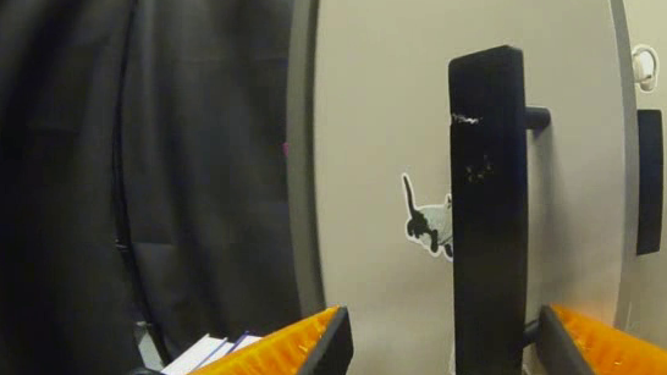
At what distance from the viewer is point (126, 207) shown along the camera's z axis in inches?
25.95

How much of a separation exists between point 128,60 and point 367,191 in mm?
615

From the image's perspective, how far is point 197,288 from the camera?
2.334 ft

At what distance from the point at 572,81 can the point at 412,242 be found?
13.3 centimetres

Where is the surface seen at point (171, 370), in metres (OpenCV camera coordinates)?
(-0.237, 0.279, 0.443)

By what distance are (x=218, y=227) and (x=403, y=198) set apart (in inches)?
21.85

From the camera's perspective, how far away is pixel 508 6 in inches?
5.53

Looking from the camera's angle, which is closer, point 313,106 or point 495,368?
point 495,368

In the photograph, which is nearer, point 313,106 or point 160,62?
point 313,106

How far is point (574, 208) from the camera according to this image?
124 mm

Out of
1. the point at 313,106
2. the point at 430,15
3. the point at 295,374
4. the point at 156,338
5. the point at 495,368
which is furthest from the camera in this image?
the point at 156,338

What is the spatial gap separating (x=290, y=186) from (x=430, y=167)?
0.15 meters

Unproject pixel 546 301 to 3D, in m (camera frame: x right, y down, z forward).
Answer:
(0.083, 0.056, 0.137)

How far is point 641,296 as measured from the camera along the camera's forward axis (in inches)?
10.96

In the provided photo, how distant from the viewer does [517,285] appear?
0.12m

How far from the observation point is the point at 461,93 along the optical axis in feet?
0.43

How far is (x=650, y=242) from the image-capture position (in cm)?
24.6

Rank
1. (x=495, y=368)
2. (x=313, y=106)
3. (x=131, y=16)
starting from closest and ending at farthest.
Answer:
(x=495, y=368) < (x=313, y=106) < (x=131, y=16)

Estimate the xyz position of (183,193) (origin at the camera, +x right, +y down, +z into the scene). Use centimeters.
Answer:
(-28.3, 2.0, 69.6)

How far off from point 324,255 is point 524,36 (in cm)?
23.8

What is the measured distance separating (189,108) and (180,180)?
147 millimetres

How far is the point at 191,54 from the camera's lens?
66.0cm
